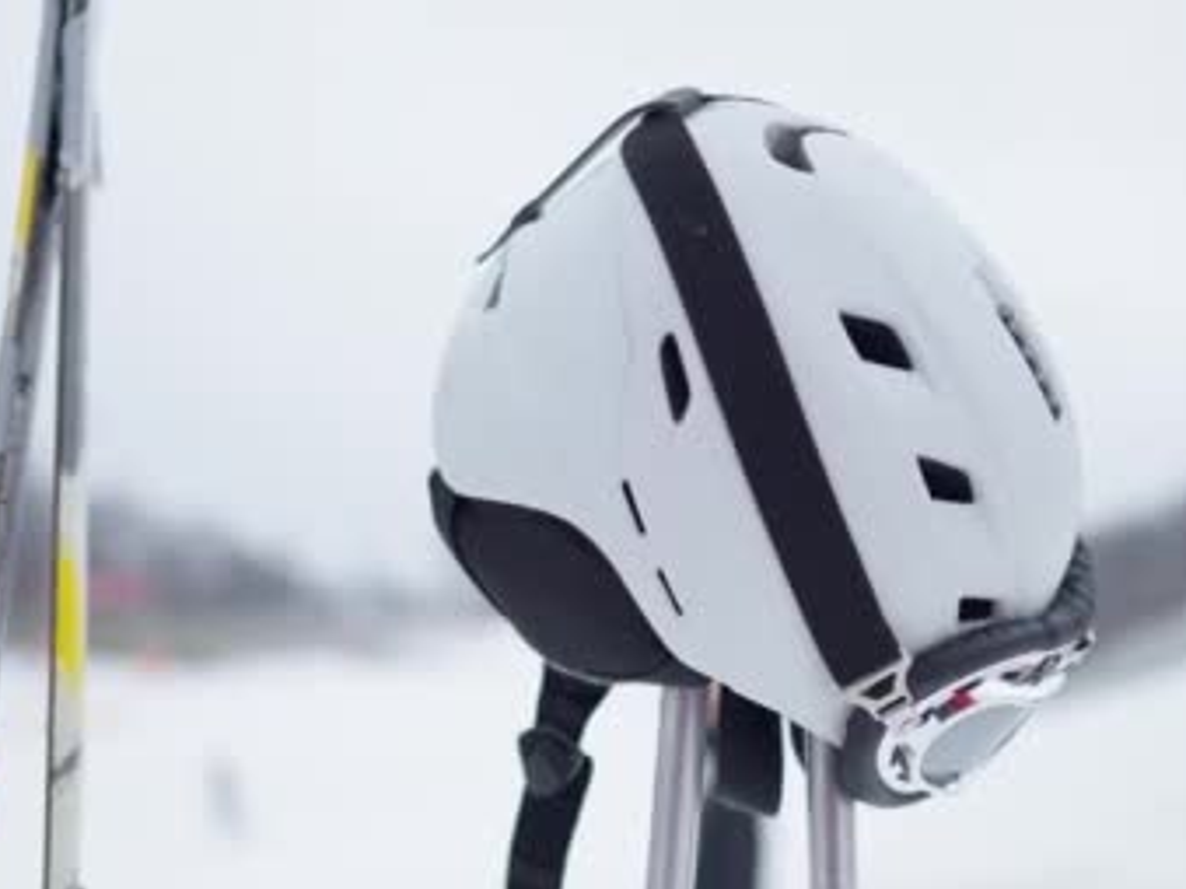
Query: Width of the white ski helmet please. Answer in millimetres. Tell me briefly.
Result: Somewhere near 210 mm.
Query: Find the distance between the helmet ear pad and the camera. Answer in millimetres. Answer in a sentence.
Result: The camera is 550 mm from the helmet ear pad.
